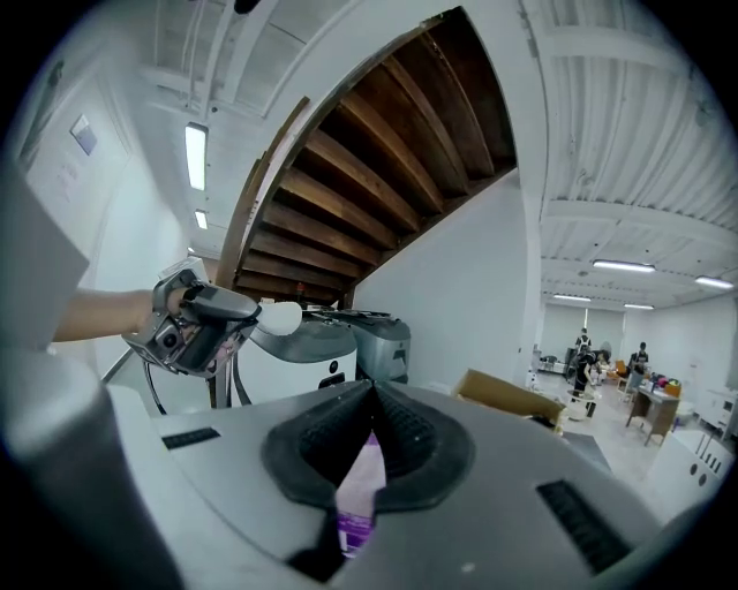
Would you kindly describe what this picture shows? A fisheye view of a white-walled indoor workspace shows a dark gripper in the foreground, an arm with a grey device at the left, the underside of a wooden structure above, and people in the background at the right.
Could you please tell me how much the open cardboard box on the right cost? The photo can't show its price.
how far away is point (468, 189) from the camera in this shot
Report lengths in meters. 1.240
Tell me if point (311, 324) is beyond 0.4 meters from the camera. Yes
Compared with point (469, 373), is point (438, 278) closer to the camera? No
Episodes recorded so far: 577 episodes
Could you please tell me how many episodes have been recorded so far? 577 episodes
Say which is more distant from the camera: point (430, 287) or the point at (279, 318). point (430, 287)
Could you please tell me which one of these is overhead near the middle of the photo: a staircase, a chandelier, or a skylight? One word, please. Staircase
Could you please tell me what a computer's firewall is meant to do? Block unwanted network traffic
